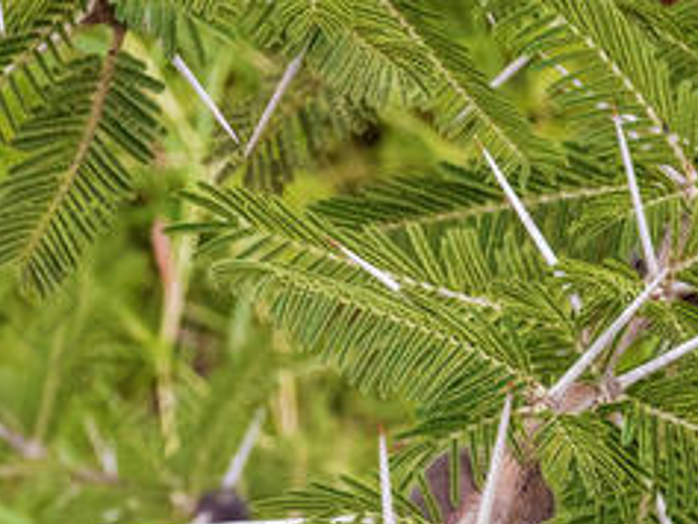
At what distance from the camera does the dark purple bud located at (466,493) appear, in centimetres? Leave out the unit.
57.1
